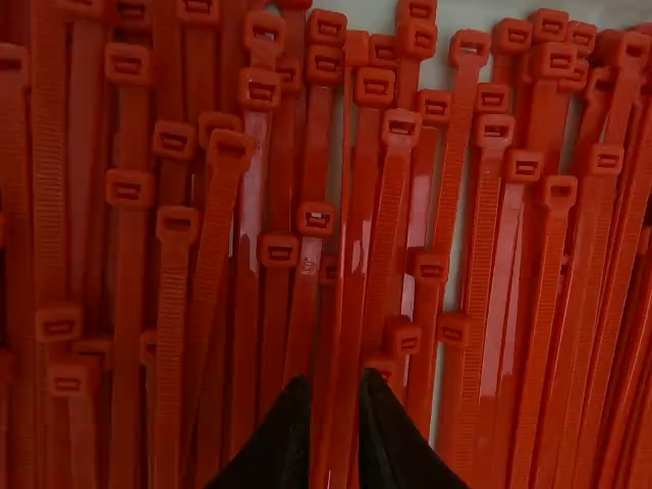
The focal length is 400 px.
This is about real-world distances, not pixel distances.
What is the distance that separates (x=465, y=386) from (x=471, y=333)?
1.6 centimetres

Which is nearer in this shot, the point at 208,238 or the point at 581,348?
the point at 208,238

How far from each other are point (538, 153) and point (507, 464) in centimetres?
9.2

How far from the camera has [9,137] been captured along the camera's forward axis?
0.086m

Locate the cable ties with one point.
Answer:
(336,256)

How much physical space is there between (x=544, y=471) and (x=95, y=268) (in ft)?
0.455

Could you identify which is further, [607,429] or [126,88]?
[607,429]

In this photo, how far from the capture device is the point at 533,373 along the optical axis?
0.375 ft

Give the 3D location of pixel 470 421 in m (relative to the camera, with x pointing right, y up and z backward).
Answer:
(0.039, -0.050, -0.115)

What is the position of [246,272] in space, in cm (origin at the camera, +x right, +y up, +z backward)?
(-2.2, -0.6, -9.9)

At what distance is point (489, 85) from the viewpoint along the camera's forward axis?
10.4cm

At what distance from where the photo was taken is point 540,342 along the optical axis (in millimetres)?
113

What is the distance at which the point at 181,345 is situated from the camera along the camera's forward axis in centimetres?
9.7

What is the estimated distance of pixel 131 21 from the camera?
88 millimetres

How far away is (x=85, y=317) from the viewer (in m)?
0.095

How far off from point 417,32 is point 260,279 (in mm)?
73

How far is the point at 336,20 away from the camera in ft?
0.315
